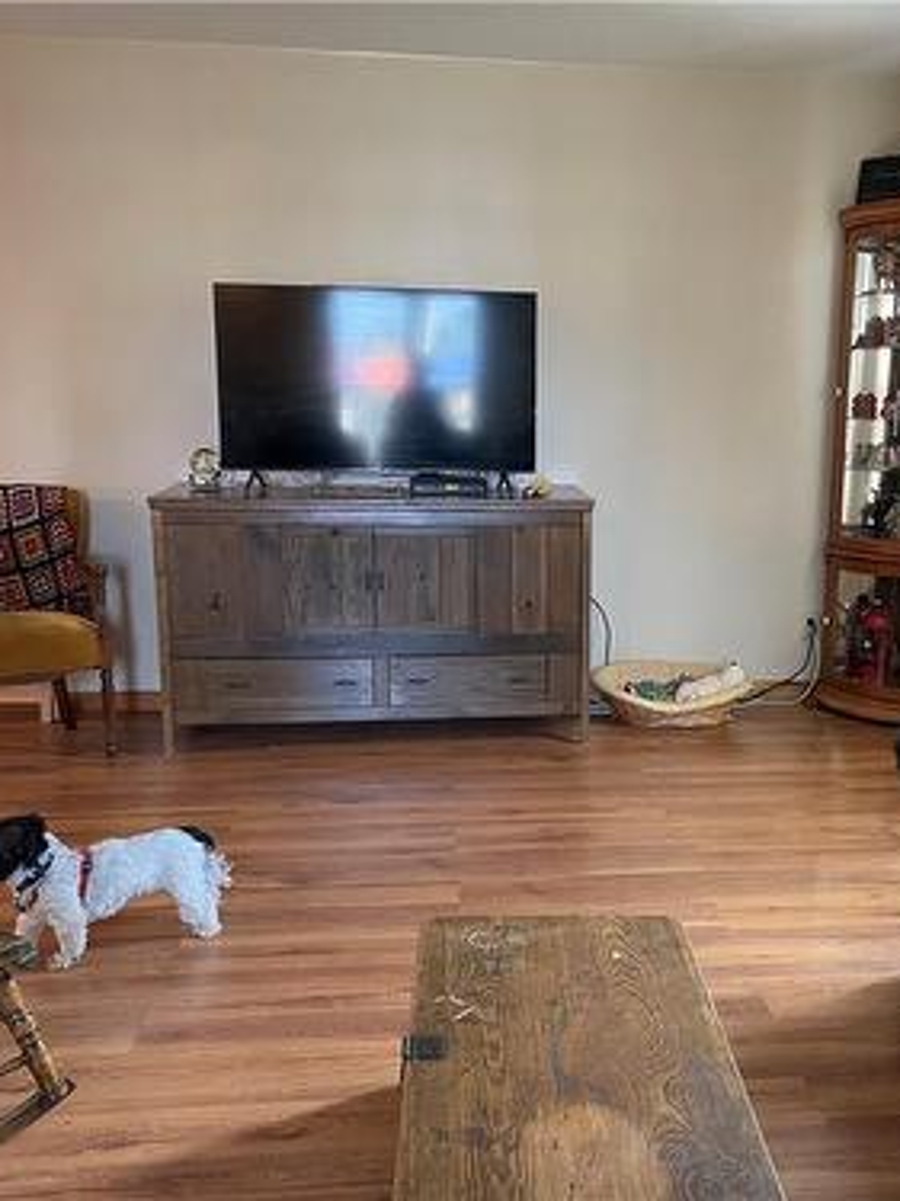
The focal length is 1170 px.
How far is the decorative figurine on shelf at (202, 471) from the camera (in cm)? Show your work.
Opposite edges: (204, 446), (204, 491)
True size: about 16.7 cm
Size in the image = 491 - 446 = 45 px
Depth = focal length * true size / size in the image = 1170 * 16.7 / 45 = 434.2 cm
